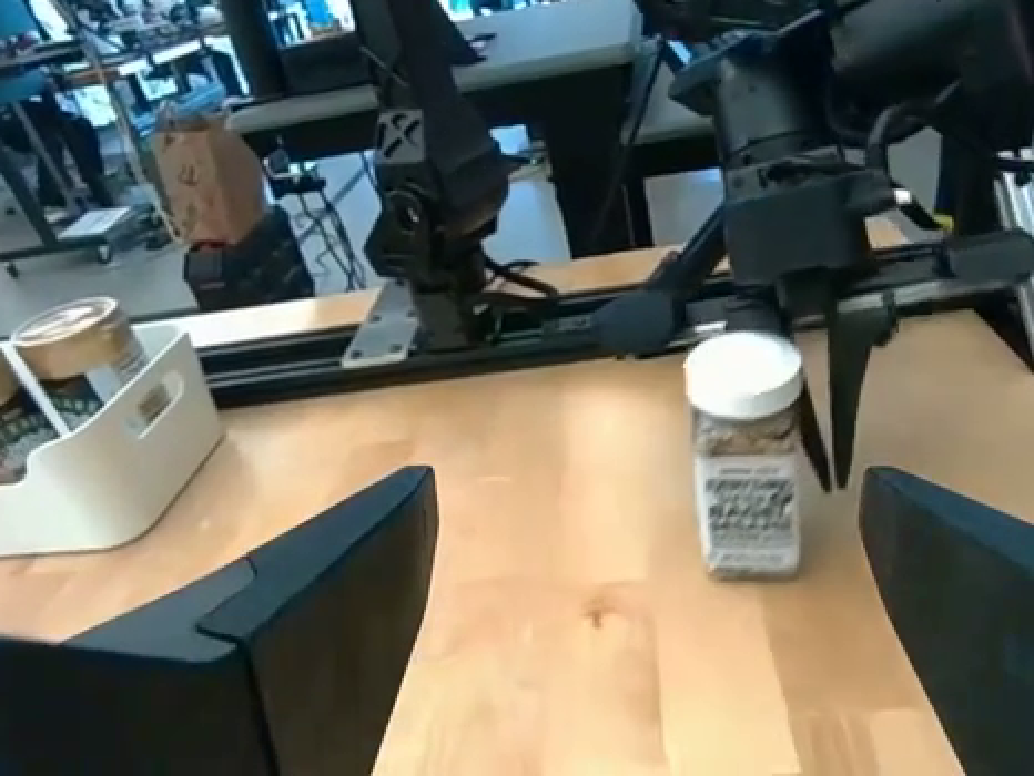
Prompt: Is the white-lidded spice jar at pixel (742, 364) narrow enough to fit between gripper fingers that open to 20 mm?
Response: No.

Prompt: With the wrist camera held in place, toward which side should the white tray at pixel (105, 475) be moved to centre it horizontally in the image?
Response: Right.

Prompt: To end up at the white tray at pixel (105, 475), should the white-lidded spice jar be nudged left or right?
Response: Left.

